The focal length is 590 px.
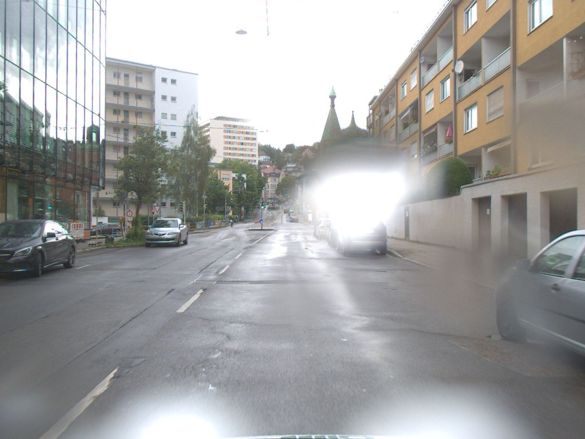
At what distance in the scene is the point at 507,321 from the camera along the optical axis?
775 cm

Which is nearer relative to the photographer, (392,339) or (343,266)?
(392,339)

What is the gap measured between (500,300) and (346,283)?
6327mm

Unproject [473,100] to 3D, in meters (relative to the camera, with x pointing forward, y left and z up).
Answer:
(33.19, -10.22, 6.37)

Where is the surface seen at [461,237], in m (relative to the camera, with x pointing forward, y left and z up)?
(24.95, -7.15, -0.73)

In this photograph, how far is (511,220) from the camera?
19761 millimetres

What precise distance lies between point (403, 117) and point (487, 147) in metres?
17.3

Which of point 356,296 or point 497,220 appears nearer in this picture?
point 356,296

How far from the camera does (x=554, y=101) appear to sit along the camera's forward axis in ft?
77.8

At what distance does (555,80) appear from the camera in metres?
26.3

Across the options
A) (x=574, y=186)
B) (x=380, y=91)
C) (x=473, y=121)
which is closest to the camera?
(x=574, y=186)

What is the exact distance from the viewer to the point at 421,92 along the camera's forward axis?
45.3m

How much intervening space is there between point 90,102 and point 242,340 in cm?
3105

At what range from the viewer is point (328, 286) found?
13.2 metres

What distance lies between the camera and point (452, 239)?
2613 centimetres

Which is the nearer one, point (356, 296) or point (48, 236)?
point (356, 296)

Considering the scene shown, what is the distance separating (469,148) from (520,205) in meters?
15.0

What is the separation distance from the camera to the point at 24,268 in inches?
584

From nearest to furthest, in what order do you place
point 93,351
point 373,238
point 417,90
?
point 93,351
point 373,238
point 417,90

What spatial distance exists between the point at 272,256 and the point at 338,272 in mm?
6827

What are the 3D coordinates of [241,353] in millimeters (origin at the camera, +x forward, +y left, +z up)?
(7001, 602, -1510)

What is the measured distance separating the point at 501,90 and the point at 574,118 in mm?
7887

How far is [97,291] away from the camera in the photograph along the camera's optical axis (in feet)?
41.5
